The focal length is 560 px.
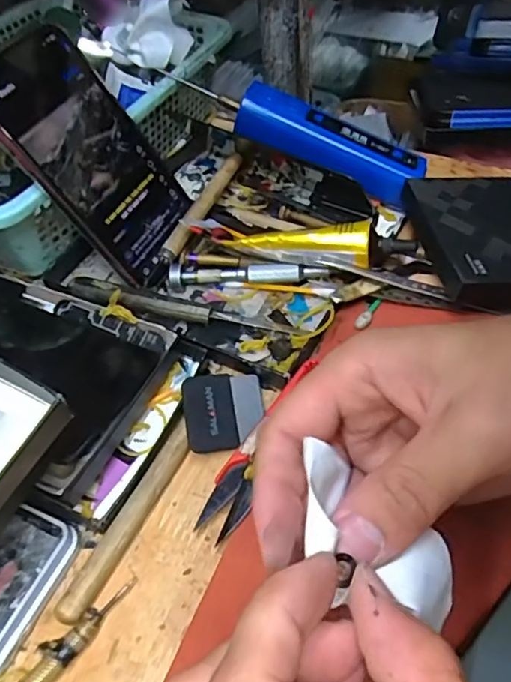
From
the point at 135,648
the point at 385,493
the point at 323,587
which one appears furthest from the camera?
the point at 135,648

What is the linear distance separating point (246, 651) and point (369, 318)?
0.213 meters

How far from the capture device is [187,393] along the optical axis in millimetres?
293

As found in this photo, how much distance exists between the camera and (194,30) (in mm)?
434

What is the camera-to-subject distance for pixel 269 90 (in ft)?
1.170

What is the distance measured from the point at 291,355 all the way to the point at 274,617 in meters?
0.179

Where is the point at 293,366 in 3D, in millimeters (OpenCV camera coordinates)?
(21, 13, 307)

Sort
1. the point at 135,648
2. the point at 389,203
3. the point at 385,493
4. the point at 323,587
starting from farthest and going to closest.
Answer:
the point at 389,203, the point at 135,648, the point at 385,493, the point at 323,587

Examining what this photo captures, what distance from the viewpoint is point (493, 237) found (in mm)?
313

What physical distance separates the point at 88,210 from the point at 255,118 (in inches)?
4.95

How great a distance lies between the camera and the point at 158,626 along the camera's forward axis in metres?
0.247

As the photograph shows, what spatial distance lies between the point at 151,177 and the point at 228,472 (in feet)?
0.609

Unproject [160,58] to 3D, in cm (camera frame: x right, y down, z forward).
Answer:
(-6.2, -18.6, 36.4)

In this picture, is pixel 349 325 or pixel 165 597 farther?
pixel 349 325

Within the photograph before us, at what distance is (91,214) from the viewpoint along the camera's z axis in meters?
0.318

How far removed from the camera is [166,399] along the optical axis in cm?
30.4

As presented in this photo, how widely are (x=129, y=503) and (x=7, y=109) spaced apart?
203 millimetres

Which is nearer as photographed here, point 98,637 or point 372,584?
point 372,584

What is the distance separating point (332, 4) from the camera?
0.726m

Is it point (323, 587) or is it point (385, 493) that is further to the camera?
point (385, 493)

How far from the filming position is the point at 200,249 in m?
0.362

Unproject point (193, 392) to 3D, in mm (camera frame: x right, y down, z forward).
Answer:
(-31, 25, 293)

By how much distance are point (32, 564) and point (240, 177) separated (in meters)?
0.282
